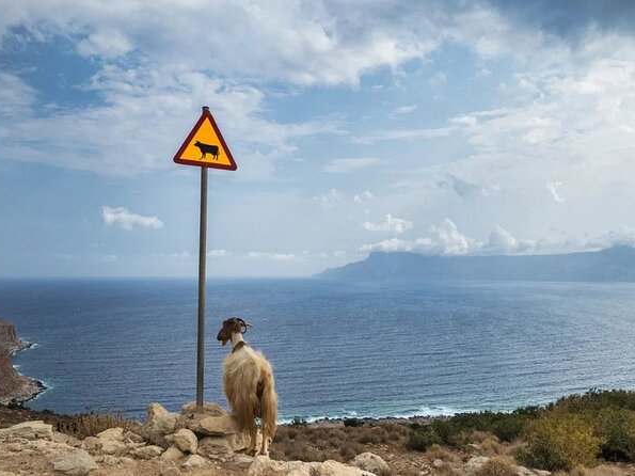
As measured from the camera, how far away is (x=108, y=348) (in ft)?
258

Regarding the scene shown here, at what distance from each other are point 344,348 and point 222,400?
104 feet

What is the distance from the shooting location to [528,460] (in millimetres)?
9903

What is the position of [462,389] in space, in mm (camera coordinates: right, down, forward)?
(16839, 17547, 55659)

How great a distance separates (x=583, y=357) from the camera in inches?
2652

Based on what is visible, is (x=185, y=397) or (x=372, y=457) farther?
(x=185, y=397)

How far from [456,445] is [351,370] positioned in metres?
50.7

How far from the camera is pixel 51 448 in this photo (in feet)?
22.7

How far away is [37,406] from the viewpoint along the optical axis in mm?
52731

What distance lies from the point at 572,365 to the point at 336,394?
32.9 metres

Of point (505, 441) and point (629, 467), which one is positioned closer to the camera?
point (629, 467)

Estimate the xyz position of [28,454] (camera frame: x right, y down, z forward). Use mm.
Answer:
(-3942, 2953, 6669)

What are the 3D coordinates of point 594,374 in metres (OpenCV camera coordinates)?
(34.55, 16.98, 59.43)

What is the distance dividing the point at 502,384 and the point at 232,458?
56.7 metres

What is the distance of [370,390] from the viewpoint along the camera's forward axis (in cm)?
5537

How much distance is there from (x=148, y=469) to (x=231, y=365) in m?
1.67

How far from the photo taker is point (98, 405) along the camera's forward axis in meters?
50.9

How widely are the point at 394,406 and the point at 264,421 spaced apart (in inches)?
1824

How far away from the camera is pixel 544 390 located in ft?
177

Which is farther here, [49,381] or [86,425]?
[49,381]

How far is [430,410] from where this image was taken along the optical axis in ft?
158

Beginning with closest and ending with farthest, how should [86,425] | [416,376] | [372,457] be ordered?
[86,425]
[372,457]
[416,376]

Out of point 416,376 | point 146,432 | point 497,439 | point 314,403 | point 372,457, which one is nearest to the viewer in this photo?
point 146,432
